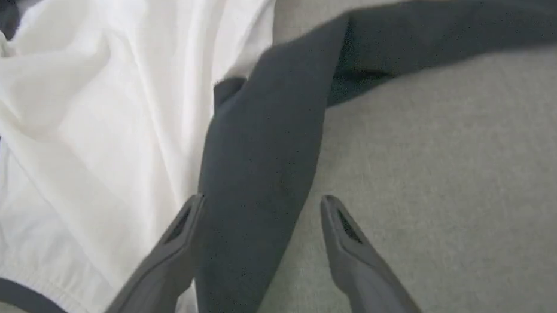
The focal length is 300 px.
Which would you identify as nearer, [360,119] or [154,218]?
[154,218]

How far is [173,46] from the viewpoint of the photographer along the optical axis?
0.727ft

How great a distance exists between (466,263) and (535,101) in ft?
0.355

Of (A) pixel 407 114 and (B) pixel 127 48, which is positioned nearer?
(A) pixel 407 114

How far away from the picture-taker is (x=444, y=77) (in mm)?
189

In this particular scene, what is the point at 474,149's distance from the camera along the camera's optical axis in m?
0.171

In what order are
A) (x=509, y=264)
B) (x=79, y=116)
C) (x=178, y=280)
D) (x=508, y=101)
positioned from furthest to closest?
1. (x=79, y=116)
2. (x=508, y=101)
3. (x=509, y=264)
4. (x=178, y=280)

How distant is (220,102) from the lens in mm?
154

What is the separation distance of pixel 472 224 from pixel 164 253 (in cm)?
15.5

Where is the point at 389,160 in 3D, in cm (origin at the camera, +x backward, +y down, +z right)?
(-17.2, 0.3, 6.3)

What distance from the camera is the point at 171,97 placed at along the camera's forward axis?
19.8cm

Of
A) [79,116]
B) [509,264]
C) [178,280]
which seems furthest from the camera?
[79,116]

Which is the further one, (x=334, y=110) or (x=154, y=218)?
(x=334, y=110)

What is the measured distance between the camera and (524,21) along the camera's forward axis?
0.192 meters

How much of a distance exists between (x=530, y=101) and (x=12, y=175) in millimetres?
331

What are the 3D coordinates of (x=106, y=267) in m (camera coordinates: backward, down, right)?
(-0.152, 0.060, -0.093)

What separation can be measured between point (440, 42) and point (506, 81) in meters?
0.047

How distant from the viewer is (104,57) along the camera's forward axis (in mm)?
229

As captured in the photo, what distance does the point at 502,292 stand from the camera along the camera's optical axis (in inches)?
5.63

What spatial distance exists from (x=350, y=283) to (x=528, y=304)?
0.124 meters

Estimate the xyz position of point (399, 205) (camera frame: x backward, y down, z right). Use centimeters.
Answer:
(-16.4, 2.7, 6.6)

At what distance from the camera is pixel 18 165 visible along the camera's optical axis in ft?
0.599

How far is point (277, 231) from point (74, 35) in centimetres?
23.9
